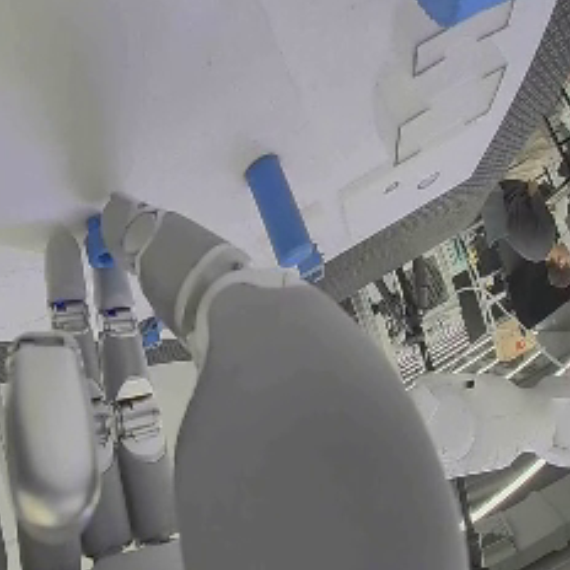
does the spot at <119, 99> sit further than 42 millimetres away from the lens yes
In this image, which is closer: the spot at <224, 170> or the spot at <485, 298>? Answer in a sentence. Out of the spot at <224, 170> and the spot at <485, 298>, closest to the camera is the spot at <224, 170>.
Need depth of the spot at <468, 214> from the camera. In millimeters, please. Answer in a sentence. In camera coordinates, the spot at <468, 214> has a depth of 578 millimetres.
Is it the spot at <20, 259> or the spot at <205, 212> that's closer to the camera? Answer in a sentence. Between the spot at <205, 212> and the spot at <20, 259>, the nearer to the camera turns out to be the spot at <20, 259>.
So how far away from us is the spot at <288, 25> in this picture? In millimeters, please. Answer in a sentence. The spot at <288, 25> lies at roughly 105 millimetres from the camera.
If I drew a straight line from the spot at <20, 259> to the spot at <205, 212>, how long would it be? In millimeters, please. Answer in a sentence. Taking depth into account, the spot at <20, 259> and the spot at <205, 212> are 99 millimetres apart.
